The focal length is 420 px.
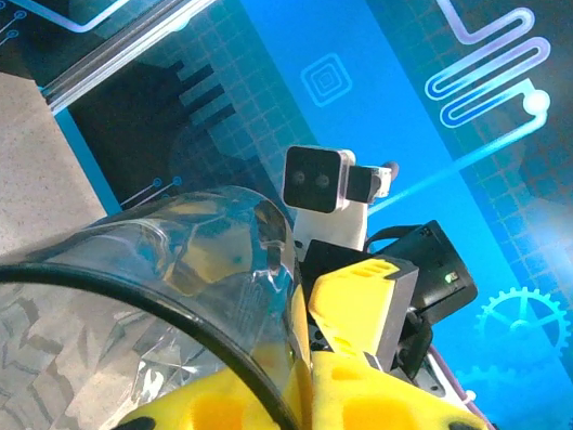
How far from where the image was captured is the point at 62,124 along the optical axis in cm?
85.1

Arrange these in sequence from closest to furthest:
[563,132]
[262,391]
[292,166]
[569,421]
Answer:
[262,391] → [292,166] → [563,132] → [569,421]

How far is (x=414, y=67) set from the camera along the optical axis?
0.72 metres

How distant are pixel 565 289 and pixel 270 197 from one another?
0.54 metres

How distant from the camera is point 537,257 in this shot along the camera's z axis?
27.69 inches

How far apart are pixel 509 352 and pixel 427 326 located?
51.2 cm

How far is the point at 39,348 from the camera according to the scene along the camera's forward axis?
10.8 cm

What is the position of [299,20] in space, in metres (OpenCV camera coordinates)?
(0.023, -0.348, 0.753)

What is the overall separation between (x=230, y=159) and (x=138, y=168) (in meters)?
0.20

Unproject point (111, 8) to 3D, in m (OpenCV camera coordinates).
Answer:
(-0.299, -0.353, 0.722)

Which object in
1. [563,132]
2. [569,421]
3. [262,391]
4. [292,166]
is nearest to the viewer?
[262,391]

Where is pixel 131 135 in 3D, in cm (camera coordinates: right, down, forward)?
(-31.0, -15.8, 85.0)

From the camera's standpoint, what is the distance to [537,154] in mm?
686

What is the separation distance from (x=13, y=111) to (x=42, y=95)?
110 mm

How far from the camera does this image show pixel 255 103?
78.8cm

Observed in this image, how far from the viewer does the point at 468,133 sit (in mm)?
709

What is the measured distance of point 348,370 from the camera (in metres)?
0.08

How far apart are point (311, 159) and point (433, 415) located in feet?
0.73

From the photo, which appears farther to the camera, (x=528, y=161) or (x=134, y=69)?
(x=134, y=69)

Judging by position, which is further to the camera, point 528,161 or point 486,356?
point 486,356

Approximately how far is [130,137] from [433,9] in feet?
2.00

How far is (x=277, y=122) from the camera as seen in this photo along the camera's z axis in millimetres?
782
